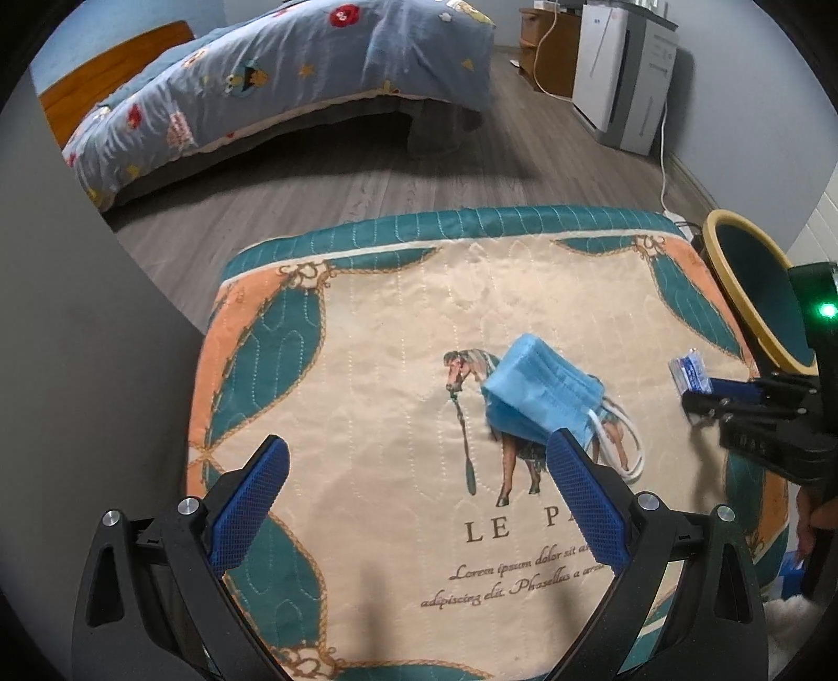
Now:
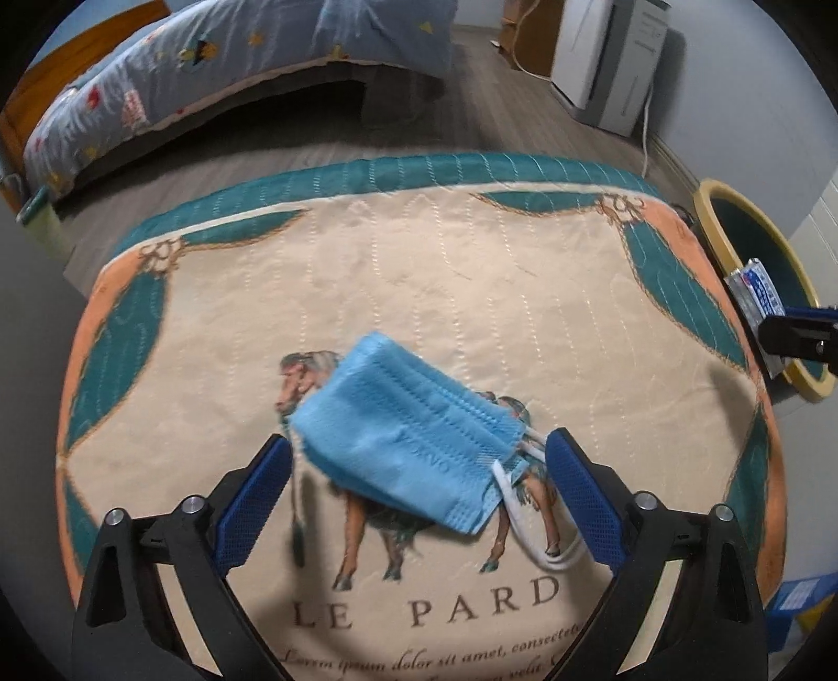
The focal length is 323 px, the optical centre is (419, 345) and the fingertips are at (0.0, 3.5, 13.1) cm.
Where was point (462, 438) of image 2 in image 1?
[573, 396]
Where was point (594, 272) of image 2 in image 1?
[633, 294]
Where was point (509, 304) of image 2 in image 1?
[583, 317]
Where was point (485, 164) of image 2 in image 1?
[557, 217]
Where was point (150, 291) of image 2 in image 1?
[301, 304]
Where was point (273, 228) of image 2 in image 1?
[413, 260]
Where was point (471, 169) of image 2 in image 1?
[548, 220]
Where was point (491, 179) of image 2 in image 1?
[563, 229]
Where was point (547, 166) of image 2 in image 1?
[597, 215]
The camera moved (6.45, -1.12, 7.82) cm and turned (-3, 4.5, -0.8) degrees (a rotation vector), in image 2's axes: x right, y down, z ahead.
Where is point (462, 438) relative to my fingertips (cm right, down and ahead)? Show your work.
Match in image 1: (573, 396)
Lens distortion: too large to triangulate
Depth ≈ 11.3 cm
Right of the camera = (x - centre x) · depth / focal length = (462 - 419) · 11.3 / 323 = 1.5 cm
Down from the camera = (y - centre y) · depth / focal length = (438 - 345) · 11.3 / 323 = 3.3 cm
From the fingertips = (right, down, depth) - fingertips = (1.5, 3.3, 11.3) - (0.0, 3.5, 13.1) = (1.5, -0.2, -1.8) cm
Between the fingers? yes
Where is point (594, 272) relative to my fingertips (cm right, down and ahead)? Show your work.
Match in image 1: (633, 294)
Lens distortion: too large to triangulate
Depth ≈ 16.3 cm
Right of the camera ≈ 10.0 cm
Down from the camera ≈ -4.2 cm
From the fingertips = (right, down, depth) - fingertips = (10.0, -4.2, 16.3) - (0.0, 3.5, 13.1) = (10.0, -7.7, 3.2) cm
Between the fingers? no
